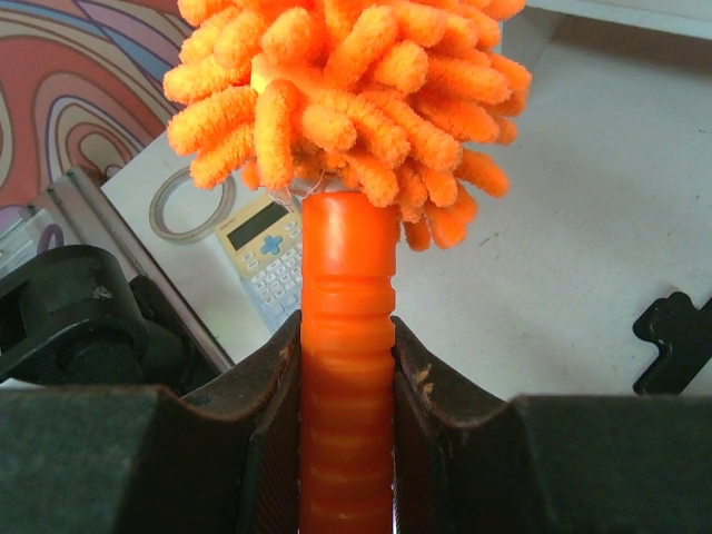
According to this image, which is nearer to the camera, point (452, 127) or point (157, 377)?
point (452, 127)

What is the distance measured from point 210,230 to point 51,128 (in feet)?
0.80

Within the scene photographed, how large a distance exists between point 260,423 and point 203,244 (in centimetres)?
39.0

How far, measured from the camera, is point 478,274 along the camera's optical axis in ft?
1.13

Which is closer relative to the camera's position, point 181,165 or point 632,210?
point 632,210

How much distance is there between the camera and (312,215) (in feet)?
0.34

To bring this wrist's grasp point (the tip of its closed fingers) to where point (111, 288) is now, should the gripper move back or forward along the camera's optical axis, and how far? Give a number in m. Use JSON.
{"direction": "forward", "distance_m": 0.121}

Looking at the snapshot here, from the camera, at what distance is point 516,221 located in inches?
13.93

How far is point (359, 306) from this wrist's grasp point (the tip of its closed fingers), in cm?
4.8

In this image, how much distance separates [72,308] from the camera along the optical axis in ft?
0.82

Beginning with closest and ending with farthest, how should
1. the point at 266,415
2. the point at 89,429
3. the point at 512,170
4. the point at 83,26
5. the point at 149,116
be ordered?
1. the point at 89,429
2. the point at 266,415
3. the point at 512,170
4. the point at 83,26
5. the point at 149,116

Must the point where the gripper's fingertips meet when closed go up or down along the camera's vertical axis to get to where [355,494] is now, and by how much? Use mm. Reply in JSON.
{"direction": "down", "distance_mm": 34}

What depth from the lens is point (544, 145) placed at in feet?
1.24

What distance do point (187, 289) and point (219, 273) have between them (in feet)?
0.11

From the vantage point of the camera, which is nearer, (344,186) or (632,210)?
(344,186)

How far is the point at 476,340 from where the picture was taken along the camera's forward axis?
1.060 feet

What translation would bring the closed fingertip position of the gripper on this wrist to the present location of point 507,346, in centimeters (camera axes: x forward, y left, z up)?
(16.6, -11.2, -3.6)

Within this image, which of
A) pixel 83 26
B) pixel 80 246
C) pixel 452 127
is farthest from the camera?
pixel 83 26

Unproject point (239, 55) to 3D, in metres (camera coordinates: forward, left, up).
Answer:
(0.086, 0.022, 0.042)

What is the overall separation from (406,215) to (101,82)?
53.6cm

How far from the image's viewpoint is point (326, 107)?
8.7cm

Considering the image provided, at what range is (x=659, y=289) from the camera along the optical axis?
30.5cm

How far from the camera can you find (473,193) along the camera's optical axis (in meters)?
0.38

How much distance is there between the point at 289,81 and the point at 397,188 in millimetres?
30

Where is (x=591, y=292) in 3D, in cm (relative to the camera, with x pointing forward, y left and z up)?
(31.7, -17.1, -1.5)

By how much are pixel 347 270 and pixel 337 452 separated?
1.64 inches

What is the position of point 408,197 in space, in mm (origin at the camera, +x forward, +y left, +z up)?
(101, -12, 17)
